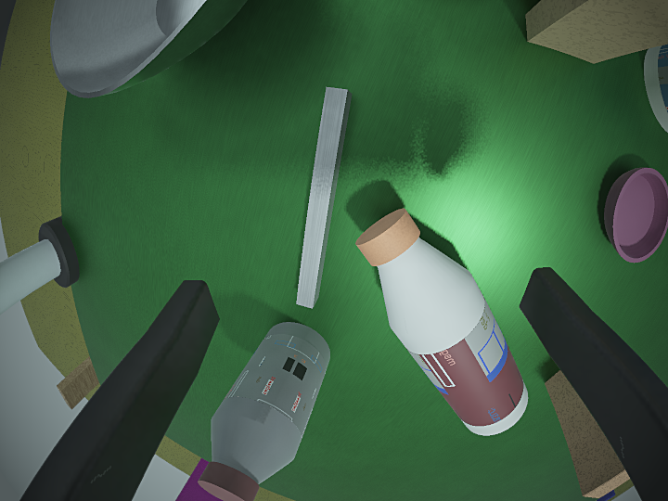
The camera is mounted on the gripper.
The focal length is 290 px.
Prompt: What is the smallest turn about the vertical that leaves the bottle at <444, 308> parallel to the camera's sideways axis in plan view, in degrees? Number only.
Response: 52

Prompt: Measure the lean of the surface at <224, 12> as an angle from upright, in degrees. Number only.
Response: 25

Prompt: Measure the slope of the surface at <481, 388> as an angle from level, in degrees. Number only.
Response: 9

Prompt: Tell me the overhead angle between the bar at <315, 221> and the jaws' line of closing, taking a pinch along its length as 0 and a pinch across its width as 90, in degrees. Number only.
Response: 79

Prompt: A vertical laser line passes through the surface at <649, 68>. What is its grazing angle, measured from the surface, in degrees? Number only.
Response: 0

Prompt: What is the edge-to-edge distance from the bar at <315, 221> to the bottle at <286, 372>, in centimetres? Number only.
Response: 2.7

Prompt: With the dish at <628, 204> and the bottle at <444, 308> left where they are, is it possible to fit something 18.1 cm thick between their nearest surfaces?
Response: No

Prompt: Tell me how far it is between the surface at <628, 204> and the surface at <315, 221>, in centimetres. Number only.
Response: 20.6

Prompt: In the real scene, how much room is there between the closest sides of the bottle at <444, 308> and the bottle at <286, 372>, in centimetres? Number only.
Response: 6.2

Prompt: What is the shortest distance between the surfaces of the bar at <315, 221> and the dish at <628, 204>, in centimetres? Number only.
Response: 16.6

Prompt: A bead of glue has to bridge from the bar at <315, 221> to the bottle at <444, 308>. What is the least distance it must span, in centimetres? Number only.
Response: 2.1

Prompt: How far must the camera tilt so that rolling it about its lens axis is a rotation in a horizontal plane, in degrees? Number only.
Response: 25

